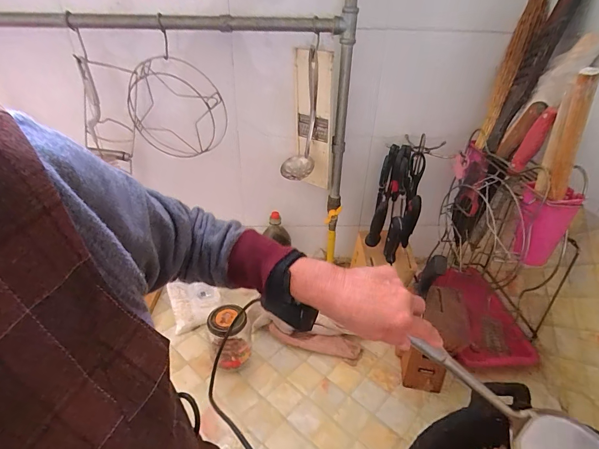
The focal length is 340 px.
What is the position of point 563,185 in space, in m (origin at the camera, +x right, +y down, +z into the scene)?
(0.374, -0.055, 0.478)

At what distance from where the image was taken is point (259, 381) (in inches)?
25.61

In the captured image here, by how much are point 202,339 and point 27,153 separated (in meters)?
0.62

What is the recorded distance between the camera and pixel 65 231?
18.2 cm

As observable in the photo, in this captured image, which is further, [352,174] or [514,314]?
[352,174]

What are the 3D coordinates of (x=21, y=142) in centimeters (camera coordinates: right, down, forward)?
(-14.3, -4.2, 17.4)

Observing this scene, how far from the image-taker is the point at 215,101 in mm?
631

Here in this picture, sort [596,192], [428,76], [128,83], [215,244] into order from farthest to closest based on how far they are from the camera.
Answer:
[428,76] → [128,83] → [596,192] → [215,244]

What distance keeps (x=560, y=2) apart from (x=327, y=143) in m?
0.46

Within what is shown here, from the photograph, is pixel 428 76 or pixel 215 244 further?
pixel 428 76

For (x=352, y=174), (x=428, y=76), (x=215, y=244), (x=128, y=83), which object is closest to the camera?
(x=215, y=244)

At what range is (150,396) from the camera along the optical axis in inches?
8.15

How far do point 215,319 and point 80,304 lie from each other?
46.2 centimetres

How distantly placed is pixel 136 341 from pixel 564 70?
699 millimetres

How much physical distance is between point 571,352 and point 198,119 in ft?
2.62

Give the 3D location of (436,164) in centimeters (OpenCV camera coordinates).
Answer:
(28.9, -12.7, 71.1)

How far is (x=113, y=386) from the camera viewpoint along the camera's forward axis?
0.20m

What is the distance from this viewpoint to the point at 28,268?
0.539 ft

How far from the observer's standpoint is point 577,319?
576 mm

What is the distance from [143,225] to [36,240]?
0.12 m

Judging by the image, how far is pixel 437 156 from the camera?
2.262 feet

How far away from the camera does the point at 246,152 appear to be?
81.5cm

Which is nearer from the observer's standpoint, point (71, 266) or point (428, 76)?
point (71, 266)
